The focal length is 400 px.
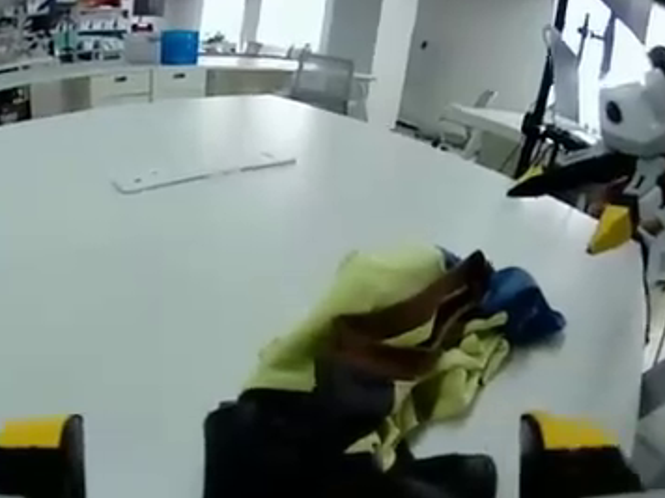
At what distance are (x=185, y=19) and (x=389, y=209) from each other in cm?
748.6

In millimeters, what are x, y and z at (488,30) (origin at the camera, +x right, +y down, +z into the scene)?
(2062, -2786, 4216)

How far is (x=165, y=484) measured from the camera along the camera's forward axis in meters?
0.160

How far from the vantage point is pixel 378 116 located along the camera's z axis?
4.635m

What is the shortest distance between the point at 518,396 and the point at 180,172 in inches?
19.16

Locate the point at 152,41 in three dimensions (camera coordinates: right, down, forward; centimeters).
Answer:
(-128.2, -152.8, 236.4)

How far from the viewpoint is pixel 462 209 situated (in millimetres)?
574

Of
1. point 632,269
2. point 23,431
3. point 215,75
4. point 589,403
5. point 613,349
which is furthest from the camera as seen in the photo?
point 215,75

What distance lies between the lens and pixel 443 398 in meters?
0.229

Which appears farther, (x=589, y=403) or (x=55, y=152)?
(x=55, y=152)

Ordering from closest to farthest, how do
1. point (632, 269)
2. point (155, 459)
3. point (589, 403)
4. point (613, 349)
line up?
point (155, 459) → point (589, 403) → point (613, 349) → point (632, 269)

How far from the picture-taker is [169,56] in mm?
2343

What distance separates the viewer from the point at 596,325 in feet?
1.156

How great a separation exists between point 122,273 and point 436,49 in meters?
5.434

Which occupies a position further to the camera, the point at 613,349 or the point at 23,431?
the point at 613,349

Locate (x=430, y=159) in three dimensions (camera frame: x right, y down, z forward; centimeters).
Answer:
(21.0, -19.0, 80.6)

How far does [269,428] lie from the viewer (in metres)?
0.165

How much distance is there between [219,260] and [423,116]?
5.314 meters

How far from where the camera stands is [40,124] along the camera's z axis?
27.84 inches

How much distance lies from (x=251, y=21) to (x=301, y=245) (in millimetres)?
6681

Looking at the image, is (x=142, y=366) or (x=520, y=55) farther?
(x=520, y=55)

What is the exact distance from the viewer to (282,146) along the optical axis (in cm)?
70.2

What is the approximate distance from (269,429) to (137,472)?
0.079 m
